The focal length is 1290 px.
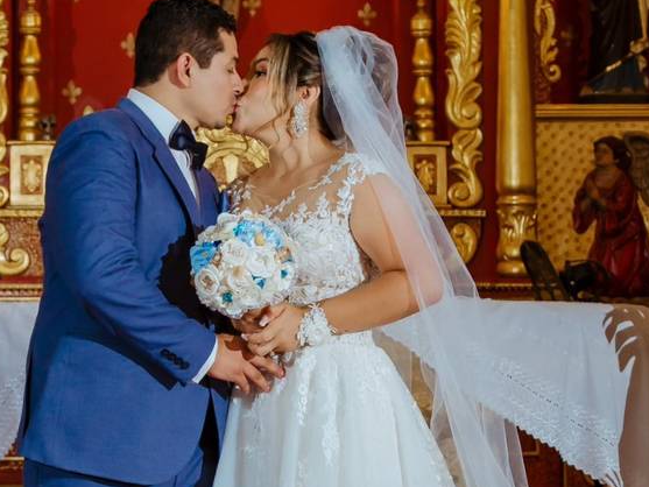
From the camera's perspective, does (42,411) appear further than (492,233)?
No

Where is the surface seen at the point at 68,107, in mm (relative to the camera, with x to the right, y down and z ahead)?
(-1537, -816, 7668)

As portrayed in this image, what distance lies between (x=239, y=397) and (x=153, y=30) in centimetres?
85

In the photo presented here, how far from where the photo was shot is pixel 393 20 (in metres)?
7.85

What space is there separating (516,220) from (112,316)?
16.2 feet

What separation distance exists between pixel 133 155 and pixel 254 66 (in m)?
0.65

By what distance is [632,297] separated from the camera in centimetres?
754

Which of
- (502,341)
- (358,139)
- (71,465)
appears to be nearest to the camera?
(71,465)

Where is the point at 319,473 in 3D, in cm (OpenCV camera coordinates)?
(-1, 51, 284)

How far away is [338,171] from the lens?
3.03 meters

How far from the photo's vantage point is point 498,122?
730cm

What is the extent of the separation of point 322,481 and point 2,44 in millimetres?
4948

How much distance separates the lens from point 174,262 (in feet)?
8.98

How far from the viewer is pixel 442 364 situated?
314cm

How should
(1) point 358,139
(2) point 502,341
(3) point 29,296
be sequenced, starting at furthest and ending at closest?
1. (3) point 29,296
2. (2) point 502,341
3. (1) point 358,139

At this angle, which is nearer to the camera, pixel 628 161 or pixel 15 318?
pixel 15 318

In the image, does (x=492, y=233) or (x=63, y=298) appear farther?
(x=492, y=233)

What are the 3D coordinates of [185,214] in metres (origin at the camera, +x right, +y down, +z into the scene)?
(-0.30, -0.06, 2.77)

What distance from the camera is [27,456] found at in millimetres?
2589

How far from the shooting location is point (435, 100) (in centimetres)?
759

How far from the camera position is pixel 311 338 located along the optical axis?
115 inches

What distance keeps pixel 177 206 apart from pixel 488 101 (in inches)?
191

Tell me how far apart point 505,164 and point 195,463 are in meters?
4.68
